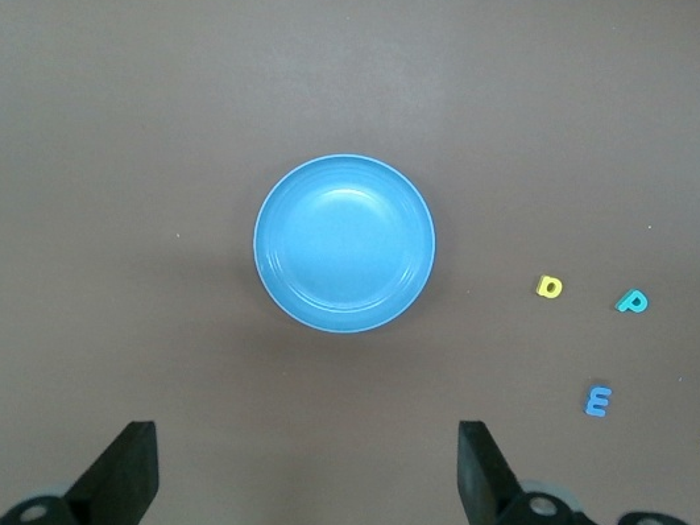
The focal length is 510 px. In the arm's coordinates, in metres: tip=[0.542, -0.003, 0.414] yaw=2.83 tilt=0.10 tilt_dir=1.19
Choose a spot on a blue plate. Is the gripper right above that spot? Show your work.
Blue plate: pixel (344, 227)
Spot straight below the gripper: (334, 227)
Offset right in the image ≈ 0.011 m
Offset up in the image ≈ -0.001 m
Image right, in the arm's axes = (cos(yaw), sin(yaw)) = (cos(2.83), sin(2.83)) = (-0.952, 0.307)
Image up, in the arm's axes = (-sin(yaw), cos(yaw)) = (-0.307, -0.952)
Move = offset right * image right + offset up * image up = 0.011 * (-0.952, 0.307) + (-0.001) * (-0.307, -0.952) = (-0.010, 0.004) m
Target = tip + move = (0.542, -0.003) + (-0.010, 0.004) = (0.532, 0.001) m
Length of the move = sqrt((-0.010)^2 + 0.004^2) = 0.011 m
Lined up (within 0.02 m)? 0.011 < 0.02, so yes
